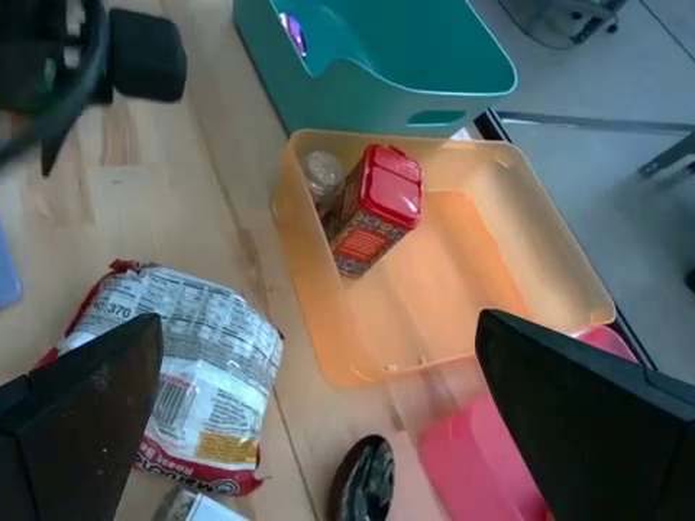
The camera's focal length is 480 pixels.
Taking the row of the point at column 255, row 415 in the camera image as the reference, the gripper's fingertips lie above it.
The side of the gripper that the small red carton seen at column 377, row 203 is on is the right.
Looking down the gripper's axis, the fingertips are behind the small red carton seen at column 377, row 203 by 0.21 metres.
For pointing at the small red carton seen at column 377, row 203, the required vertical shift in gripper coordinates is down.
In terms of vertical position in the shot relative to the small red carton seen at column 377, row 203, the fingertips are further down.
